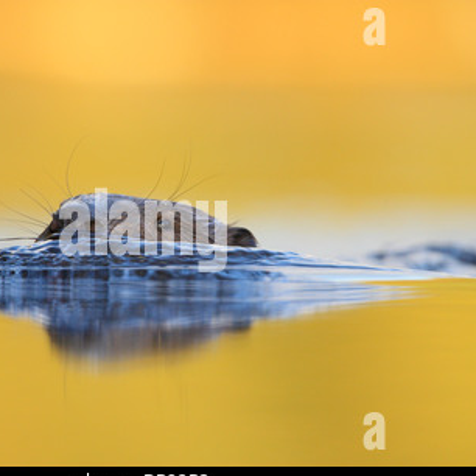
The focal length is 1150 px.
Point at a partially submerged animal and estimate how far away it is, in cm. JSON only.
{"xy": [145, 220], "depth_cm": 81.6}
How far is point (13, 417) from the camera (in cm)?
38.3
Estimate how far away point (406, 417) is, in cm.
38.8
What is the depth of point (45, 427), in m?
0.378
